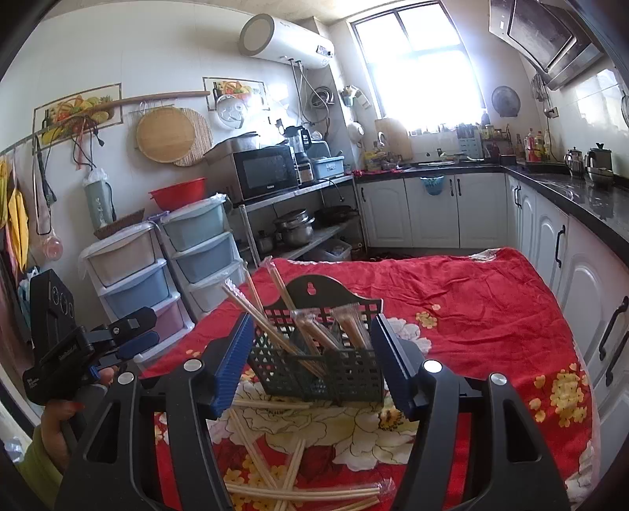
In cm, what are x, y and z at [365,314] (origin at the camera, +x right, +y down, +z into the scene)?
(6.8, 7.1, 29.6)

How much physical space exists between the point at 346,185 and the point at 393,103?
1103mm

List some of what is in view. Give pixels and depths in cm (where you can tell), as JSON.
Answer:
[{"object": "black counter", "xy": [570, 193]}, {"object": "microwave", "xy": [267, 169], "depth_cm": 123.7}]

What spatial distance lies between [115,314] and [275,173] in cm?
107.4

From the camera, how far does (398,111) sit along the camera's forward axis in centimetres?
202.5

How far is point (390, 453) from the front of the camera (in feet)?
0.62

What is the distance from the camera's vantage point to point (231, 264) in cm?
114.7

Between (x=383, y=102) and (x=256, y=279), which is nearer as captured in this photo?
(x=256, y=279)

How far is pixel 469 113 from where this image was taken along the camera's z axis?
160.3 centimetres

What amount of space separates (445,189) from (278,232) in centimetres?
127.1

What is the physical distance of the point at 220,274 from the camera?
108.5 centimetres

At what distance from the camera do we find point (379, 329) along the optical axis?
103 millimetres

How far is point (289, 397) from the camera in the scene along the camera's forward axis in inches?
11.77

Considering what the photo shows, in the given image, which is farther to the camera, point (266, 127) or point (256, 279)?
point (266, 127)

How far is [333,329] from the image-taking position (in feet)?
0.96

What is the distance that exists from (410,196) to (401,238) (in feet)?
1.25

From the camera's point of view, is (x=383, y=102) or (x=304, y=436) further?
(x=383, y=102)

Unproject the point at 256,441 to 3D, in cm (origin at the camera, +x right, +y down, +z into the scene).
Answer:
(-7.1, 23.4, 23.8)
